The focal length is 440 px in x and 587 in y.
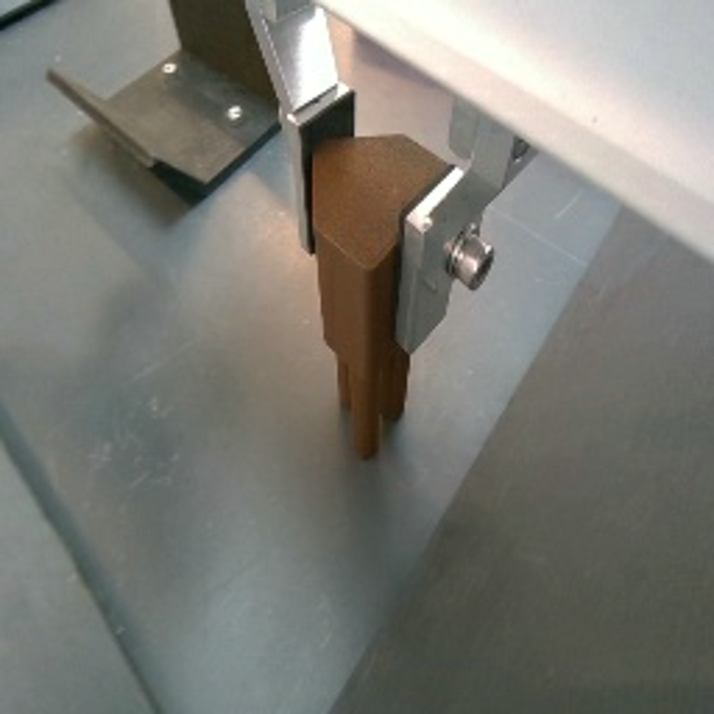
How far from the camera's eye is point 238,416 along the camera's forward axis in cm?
20.9

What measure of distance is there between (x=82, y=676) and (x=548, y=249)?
0.260 meters

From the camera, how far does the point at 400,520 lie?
0.605ft

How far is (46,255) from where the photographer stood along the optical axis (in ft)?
0.863

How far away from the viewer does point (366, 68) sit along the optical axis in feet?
1.106

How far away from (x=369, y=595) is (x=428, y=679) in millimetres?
45

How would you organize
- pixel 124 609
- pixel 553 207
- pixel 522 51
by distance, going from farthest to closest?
1. pixel 553 207
2. pixel 124 609
3. pixel 522 51

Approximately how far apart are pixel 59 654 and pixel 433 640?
12.6cm

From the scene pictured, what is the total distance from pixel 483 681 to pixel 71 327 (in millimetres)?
238

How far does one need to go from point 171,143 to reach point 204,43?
72 millimetres

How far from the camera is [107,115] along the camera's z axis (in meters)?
0.262

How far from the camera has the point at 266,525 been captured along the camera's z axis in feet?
0.610

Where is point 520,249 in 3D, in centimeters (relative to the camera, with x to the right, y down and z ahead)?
(9.8, -4.6, 24.7)

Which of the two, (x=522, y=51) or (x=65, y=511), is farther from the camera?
(x=65, y=511)

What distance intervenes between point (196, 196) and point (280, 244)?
0.068 meters

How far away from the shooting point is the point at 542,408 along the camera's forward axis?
0.176 m

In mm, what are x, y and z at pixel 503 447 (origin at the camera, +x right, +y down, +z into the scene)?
(63, 28, 176)

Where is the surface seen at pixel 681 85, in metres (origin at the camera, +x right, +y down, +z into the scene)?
(0.042, -0.026, 0.055)

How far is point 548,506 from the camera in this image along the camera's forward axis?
142mm

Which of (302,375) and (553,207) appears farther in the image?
(553,207)

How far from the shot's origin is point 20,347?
0.233 metres

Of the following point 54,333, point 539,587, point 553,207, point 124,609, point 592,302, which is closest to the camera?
point 539,587

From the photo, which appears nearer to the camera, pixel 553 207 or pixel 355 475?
pixel 355 475
